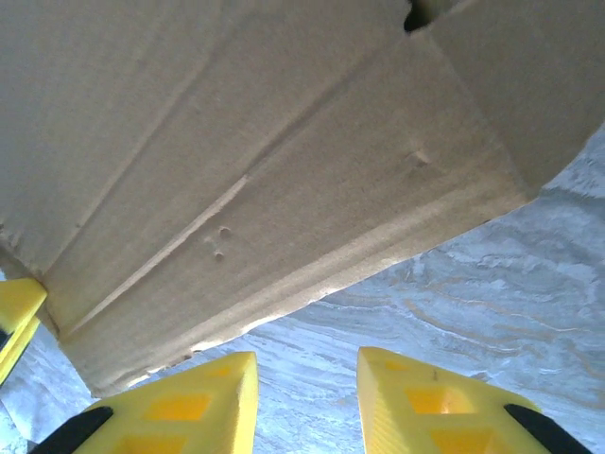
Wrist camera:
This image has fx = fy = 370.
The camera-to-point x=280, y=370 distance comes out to 0.235 m.
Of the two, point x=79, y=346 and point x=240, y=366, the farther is point x=79, y=346.
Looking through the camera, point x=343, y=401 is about 0.220 m away.
